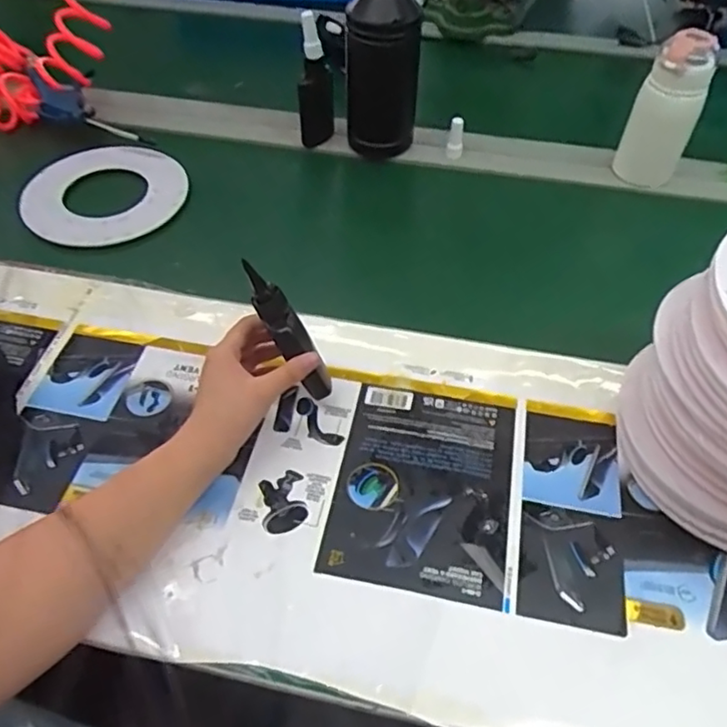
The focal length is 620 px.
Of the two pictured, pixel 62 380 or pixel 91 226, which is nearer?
pixel 62 380

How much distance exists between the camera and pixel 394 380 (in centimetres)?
58.8

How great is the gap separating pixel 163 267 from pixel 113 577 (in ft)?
1.23

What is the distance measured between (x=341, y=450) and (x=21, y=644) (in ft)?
0.90

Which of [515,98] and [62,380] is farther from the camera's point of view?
[515,98]

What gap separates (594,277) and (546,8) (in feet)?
3.00

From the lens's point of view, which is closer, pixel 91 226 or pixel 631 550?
pixel 631 550

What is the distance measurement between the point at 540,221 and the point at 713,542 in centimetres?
46.6

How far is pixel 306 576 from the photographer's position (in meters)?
0.47

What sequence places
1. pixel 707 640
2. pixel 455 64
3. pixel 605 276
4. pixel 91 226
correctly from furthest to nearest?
1. pixel 455 64
2. pixel 605 276
3. pixel 91 226
4. pixel 707 640

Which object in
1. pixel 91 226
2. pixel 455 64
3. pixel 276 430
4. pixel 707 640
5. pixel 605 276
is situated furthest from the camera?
pixel 455 64

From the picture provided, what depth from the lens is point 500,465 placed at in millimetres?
528

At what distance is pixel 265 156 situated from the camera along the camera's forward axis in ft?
2.69

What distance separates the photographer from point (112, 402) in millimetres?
568

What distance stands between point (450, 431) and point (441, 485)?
2.09 inches

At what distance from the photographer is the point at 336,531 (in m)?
0.49

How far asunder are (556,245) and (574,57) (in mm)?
439

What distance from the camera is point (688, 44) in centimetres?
67.4

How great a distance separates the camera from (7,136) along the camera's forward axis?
91.9 cm

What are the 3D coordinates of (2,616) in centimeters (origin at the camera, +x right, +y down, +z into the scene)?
(-25.2, 17.6, 42.7)

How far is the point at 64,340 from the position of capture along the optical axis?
623 millimetres

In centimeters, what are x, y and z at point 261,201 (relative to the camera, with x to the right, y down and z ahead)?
(-12.5, -19.7, 75.6)

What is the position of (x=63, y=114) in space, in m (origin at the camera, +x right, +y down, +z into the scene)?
(-0.403, -0.334, 0.832)
